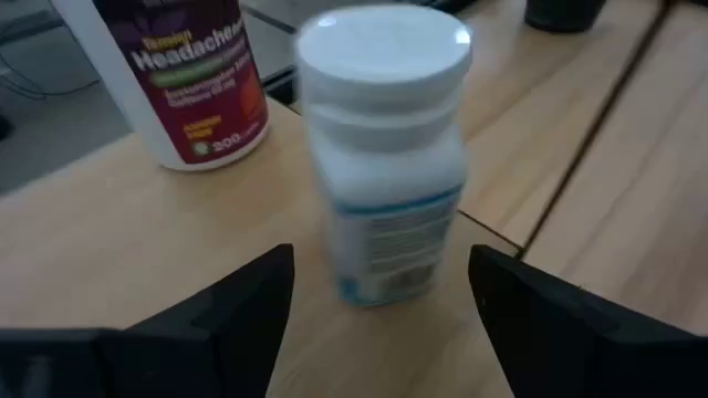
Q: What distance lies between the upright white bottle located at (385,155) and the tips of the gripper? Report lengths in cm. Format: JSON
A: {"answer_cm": 4}
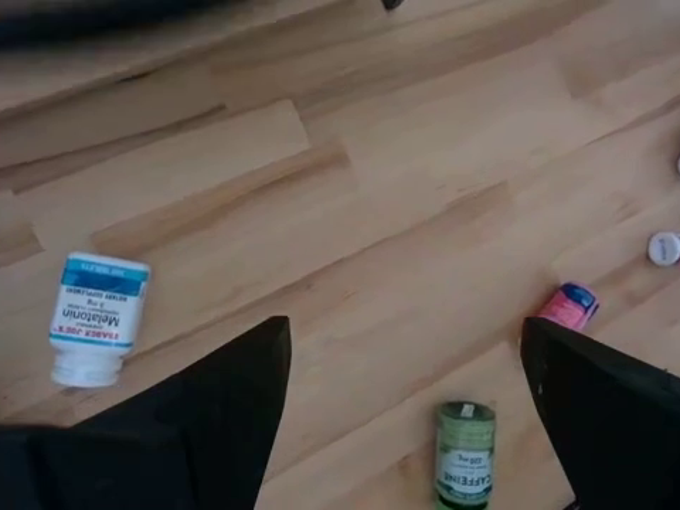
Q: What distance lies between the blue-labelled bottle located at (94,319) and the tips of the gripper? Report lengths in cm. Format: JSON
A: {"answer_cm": 26}
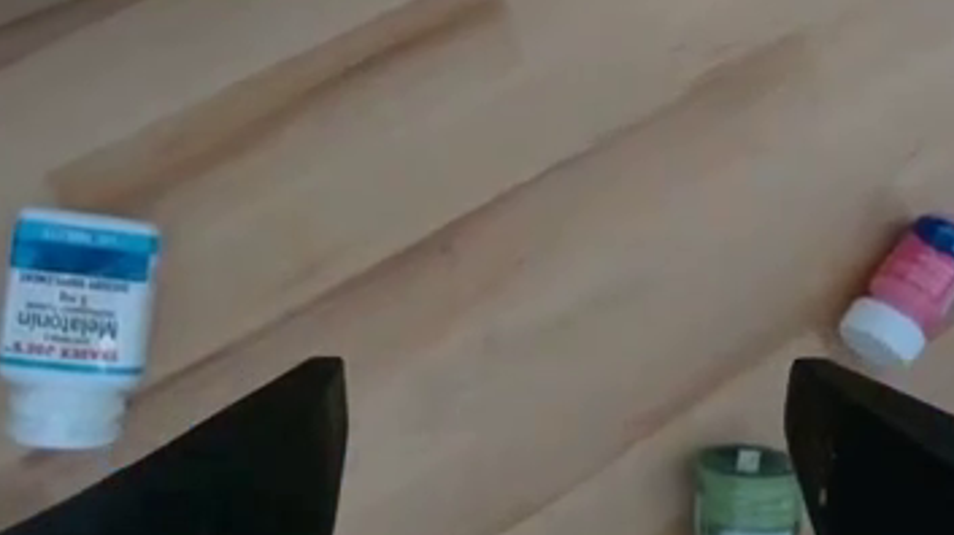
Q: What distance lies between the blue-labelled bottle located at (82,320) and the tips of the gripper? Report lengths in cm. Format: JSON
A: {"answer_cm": 25}
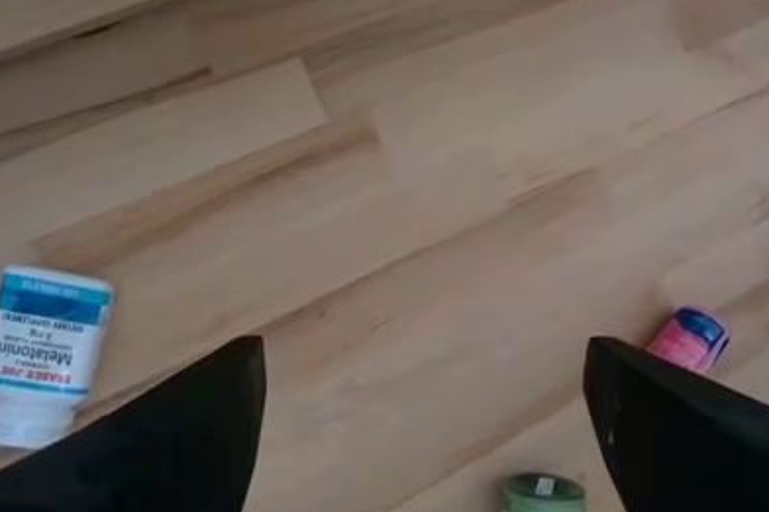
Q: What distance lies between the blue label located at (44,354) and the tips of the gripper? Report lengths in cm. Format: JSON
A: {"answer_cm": 25}
